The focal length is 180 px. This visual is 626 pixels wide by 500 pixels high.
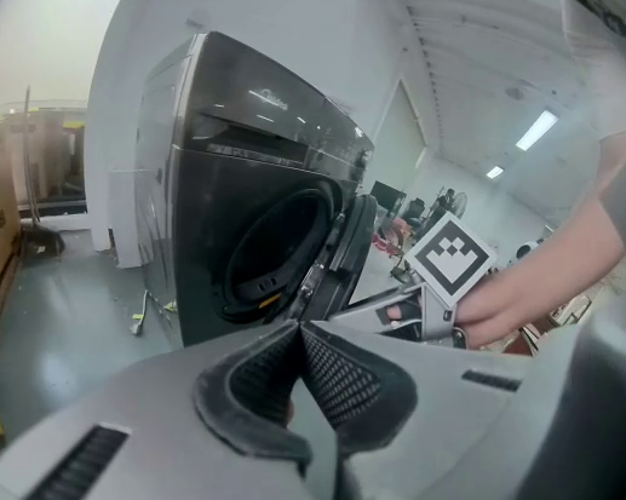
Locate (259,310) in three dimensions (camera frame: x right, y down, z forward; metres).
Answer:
(-0.168, 0.196, 0.558)

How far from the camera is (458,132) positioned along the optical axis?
3.164 m

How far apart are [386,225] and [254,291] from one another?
2372 mm

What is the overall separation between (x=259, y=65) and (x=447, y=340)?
1.236 feet

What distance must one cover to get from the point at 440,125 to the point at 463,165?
6.206ft

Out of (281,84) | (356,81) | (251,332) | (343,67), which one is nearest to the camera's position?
(251,332)

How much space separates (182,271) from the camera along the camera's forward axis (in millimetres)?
246

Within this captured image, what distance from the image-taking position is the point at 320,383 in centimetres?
9.2

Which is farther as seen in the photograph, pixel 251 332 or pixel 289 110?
pixel 289 110

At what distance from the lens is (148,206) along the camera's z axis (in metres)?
0.271

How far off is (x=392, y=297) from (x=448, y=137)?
5.725 m

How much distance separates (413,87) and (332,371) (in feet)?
11.821

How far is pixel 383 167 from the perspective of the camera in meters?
2.909

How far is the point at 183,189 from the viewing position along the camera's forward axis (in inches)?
7.03

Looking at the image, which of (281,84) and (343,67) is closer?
(281,84)

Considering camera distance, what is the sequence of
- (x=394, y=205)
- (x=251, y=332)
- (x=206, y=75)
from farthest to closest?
1. (x=394, y=205)
2. (x=206, y=75)
3. (x=251, y=332)

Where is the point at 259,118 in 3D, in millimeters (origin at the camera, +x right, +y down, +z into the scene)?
(-67, -169, 193)

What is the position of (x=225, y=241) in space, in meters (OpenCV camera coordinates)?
(-0.144, -0.013, 0.282)

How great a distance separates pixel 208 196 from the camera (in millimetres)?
210

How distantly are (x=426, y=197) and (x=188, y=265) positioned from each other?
6327mm

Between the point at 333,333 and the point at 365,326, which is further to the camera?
the point at 365,326

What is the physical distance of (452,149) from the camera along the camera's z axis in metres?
4.241

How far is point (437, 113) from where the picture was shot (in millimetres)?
2892
